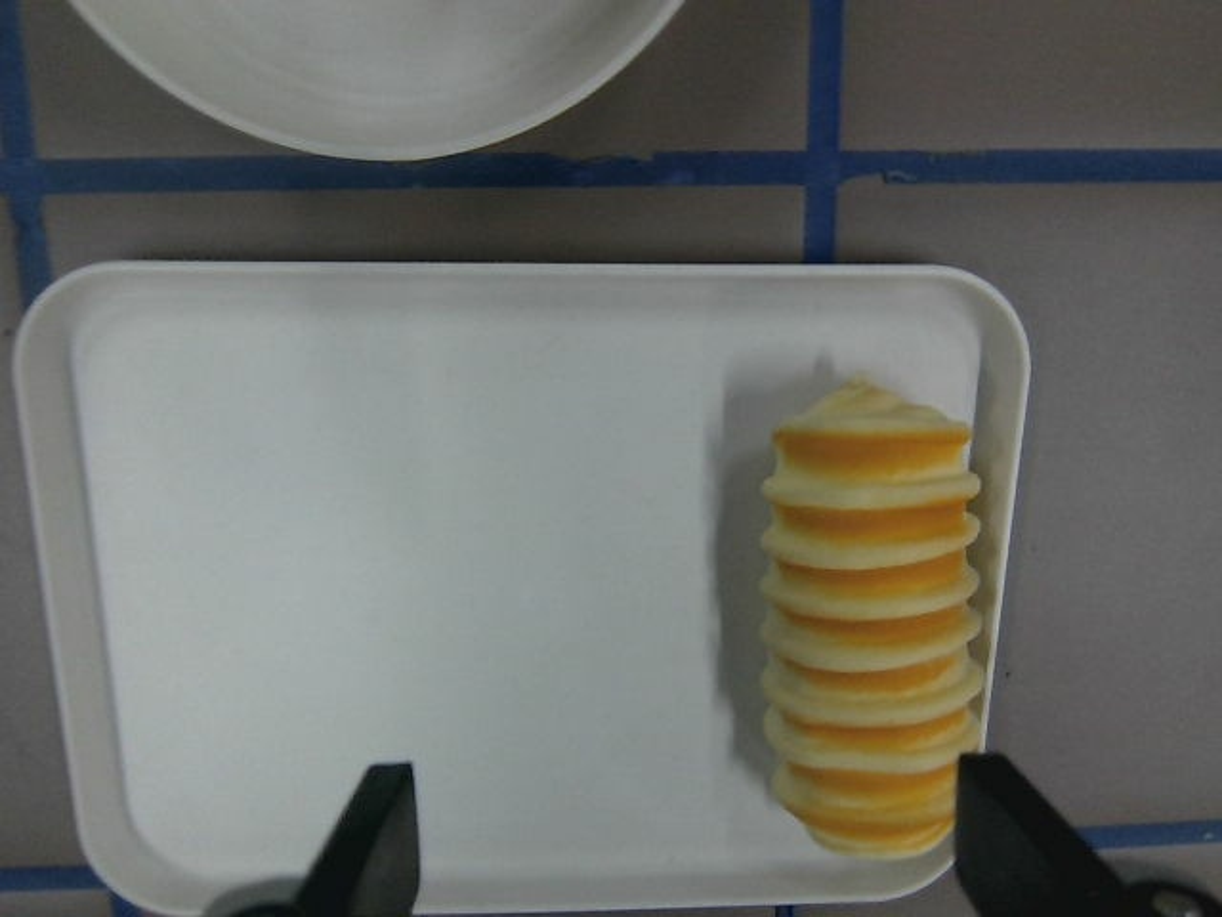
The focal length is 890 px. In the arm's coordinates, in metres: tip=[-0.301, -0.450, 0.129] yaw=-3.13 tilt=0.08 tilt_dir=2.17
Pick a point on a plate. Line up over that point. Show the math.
Plate: at (358, 77)
Going straight down, the gripper lands at: (634, 561)
Gap right in the image ≈ -0.076 m
Gap up in the image ≈ 0.150 m
Image right, in the arm's axes = (cos(yaw), sin(yaw)) = (cos(-3.13), sin(-3.13)) = (-1.000, -0.012)
Image up, in the arm's axes = (-sin(yaw), cos(yaw)) = (0.012, -1.000)
Move = gap right · image right + gap up · image up = -0.076 · (-1.000, -0.012) + 0.150 · (0.012, -1.000) = (0.078, -0.149) m
Goal = tip + move = (-0.301, -0.450) + (0.078, -0.149) = (-0.223, -0.599) m
Length of the move = √(0.078² + (-0.149)²) = 0.168 m
Lined up to begin with (within 0.02 m)? 0.168 ≥ 0.02, so no
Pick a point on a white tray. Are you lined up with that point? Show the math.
White tray: at (430, 514)
Going straight down, the gripper lands at: (634, 561)
Gap right in the image ≈ -0.066 m
Gap up in the image ≈ 0.018 m
Image right, in the arm's axes = (cos(yaw), sin(yaw)) = (cos(-3.13), sin(-3.13)) = (-1.000, -0.012)
Image up, in the arm's axes = (-sin(yaw), cos(yaw)) = (0.012, -1.000)
Move = gap right · image right + gap up · image up = -0.066 · (-1.000, -0.012) + 0.018 · (0.012, -1.000) = (0.066, -0.017) m
Goal = tip + move = (-0.301, -0.450) + (0.066, -0.017) = (-0.235, -0.467) m
Length of the move = √(0.066² + (-0.017)²) = 0.068 m
Lined up (within 0.02 m)? 0.068 ≥ 0.02, so no
